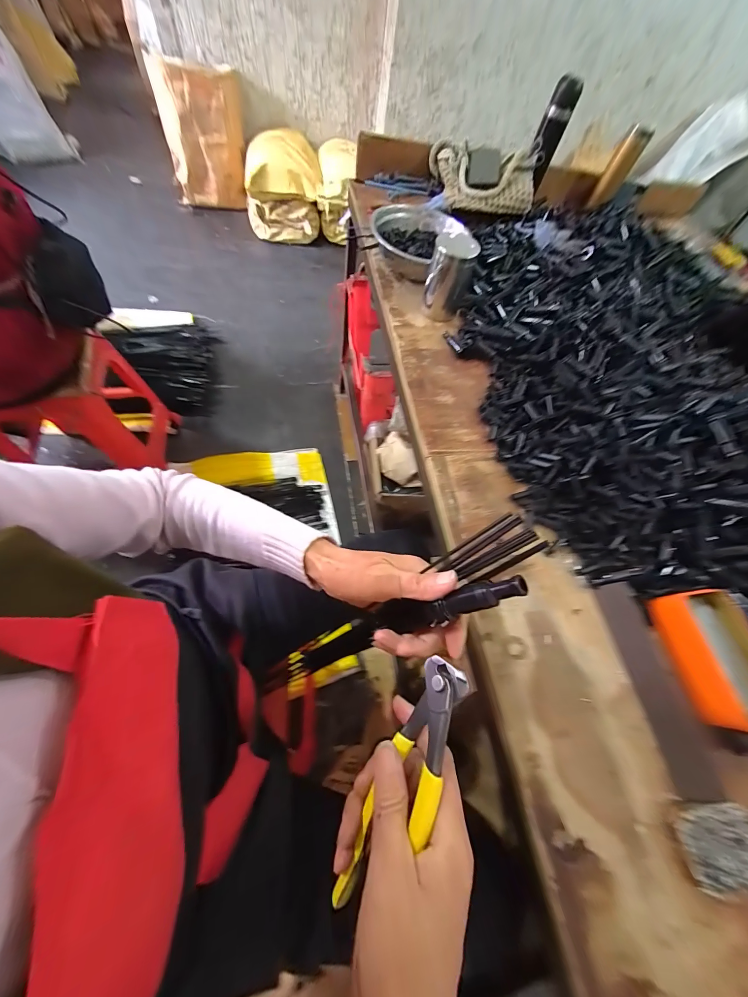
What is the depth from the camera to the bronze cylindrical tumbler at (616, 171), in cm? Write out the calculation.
Edge pixels: (644, 126), (592, 208)
Real span parallel to the image plane ≈ 27.8 cm
Span in pixels = sqrt((644 - 592)^2 + (208 - 126)^2) = 97 px
Focal length ≈ 320 px
Depth = focal length * real span / span in pixels = 320 * 27.8 / 97 = 91.7 cm
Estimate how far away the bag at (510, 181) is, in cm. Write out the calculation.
Edge pixels: (430, 172), (533, 182)
Real span parallel to the image plane ≈ 26.5 cm
Span in pixels = sqrt((533 - 430)^2 + (182 - 172)^2) = 103 px
Depth = focal length * real span / span in pixels = 320 * 26.5 / 103 = 82.3 cm
